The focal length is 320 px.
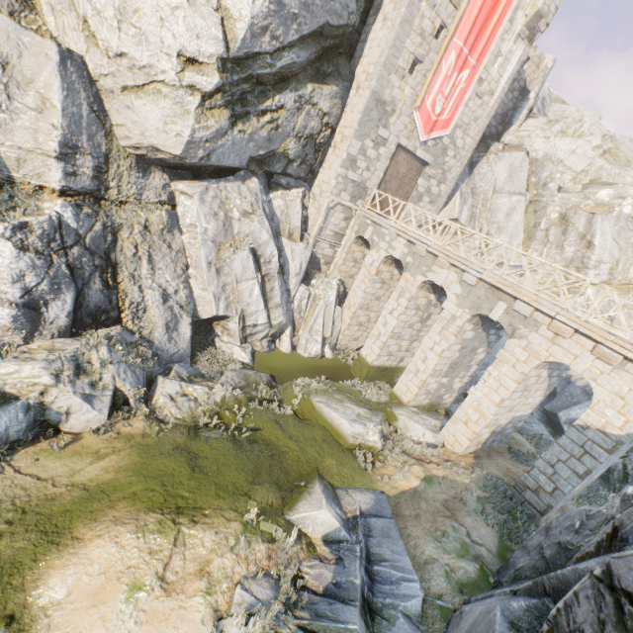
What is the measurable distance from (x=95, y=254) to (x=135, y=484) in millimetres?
8162

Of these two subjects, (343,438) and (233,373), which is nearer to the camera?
(343,438)

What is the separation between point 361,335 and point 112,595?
16336 mm

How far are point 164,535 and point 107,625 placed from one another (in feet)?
5.17

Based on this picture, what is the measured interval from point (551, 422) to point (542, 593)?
59.4 ft

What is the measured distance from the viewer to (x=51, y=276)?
10.2 meters

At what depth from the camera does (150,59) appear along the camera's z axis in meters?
11.6

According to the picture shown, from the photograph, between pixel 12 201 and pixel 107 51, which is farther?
pixel 107 51

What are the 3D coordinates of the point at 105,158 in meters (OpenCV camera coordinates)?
(-8.15, -6.09, 12.21)

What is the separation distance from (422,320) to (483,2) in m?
16.1

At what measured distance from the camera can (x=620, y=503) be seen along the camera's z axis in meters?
6.61

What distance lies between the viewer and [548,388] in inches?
530

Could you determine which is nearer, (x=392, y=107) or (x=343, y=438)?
(x=343, y=438)

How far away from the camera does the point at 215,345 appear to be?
1552 cm

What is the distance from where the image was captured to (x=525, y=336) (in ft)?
37.2

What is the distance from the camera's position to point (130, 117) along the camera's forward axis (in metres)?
12.5

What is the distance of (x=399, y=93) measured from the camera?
1659 centimetres

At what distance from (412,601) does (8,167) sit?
1675 cm

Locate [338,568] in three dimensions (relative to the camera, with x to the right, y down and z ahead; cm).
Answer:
(52, 587, 738)

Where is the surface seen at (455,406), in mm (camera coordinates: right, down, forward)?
(7704, 5017, 17547)

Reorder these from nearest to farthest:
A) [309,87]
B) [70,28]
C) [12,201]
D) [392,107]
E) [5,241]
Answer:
[5,241]
[12,201]
[70,28]
[309,87]
[392,107]

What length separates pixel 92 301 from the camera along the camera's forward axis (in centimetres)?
1131

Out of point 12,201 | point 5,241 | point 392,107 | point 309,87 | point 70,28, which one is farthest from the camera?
point 392,107
